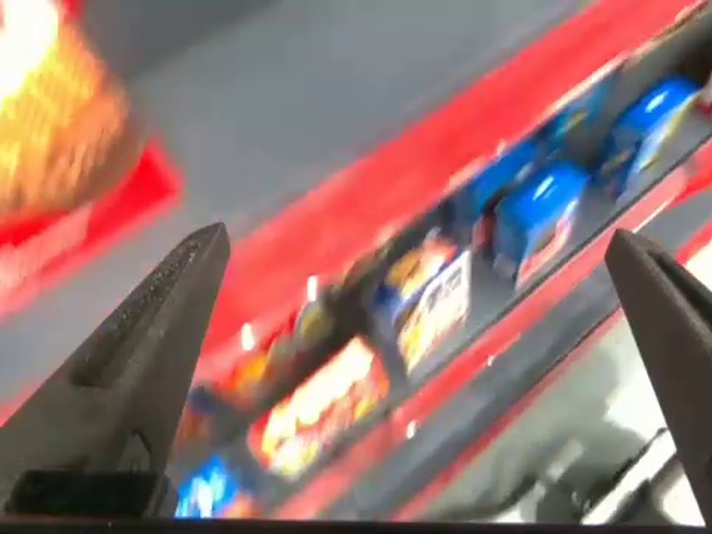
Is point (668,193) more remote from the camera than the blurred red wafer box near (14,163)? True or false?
true
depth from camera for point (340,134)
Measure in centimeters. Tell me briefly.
The depth is 23.3 cm.
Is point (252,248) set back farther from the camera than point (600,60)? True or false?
false
